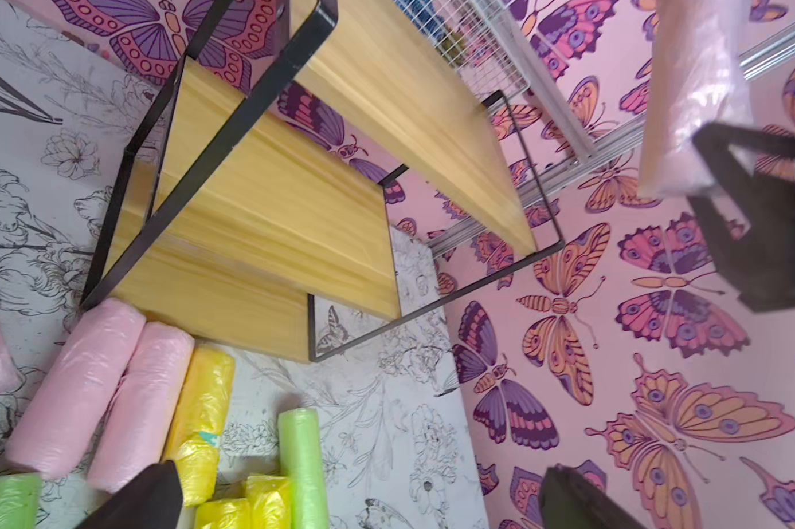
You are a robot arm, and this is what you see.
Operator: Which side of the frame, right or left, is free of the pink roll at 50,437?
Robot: right
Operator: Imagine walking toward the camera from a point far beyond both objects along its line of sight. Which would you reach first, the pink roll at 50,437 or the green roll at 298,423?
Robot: the green roll
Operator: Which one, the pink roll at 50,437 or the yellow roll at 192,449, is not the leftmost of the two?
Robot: the yellow roll
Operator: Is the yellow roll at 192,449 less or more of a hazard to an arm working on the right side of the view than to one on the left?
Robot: less
